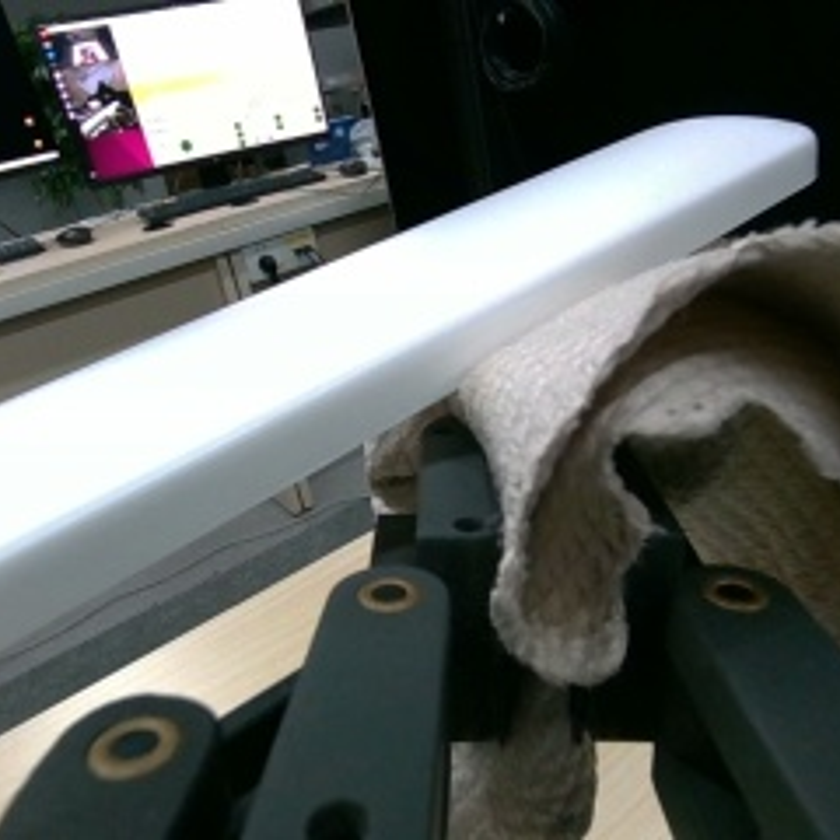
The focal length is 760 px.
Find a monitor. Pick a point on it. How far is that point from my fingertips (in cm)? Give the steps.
Where the fingertips would meet: pixel (518, 471), depth ≈ 11.4 cm
Monitor: pixel (183, 78), depth ≈ 179.5 cm
Ahead = object depth - fingertip depth = 179.5 - 11.4 = 168.1 cm
Right of the fingertips ≈ -65.2 cm
Down from the fingertips ≈ -82.3 cm
Straight-line distance = √(ahead² + right² + down²) = √(168.1² + (-65.2)² + (-82.3)²) = 198.2 cm
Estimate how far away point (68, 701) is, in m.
0.50
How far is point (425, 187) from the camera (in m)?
1.51
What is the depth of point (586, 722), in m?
0.08
